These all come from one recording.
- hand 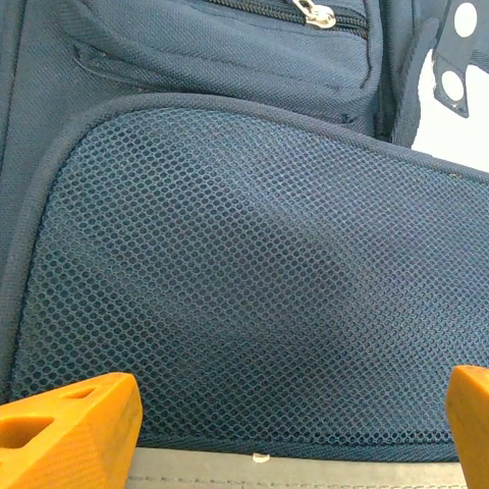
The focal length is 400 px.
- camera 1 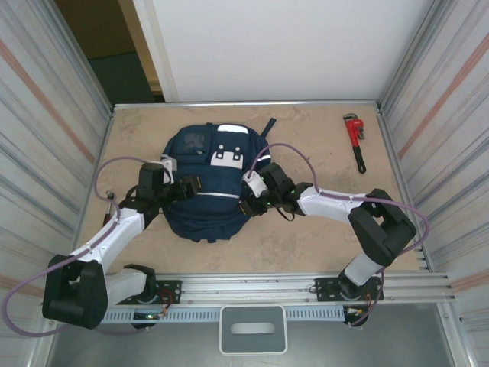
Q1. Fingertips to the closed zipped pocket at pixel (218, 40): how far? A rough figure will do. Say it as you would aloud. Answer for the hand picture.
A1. twelve centimetres

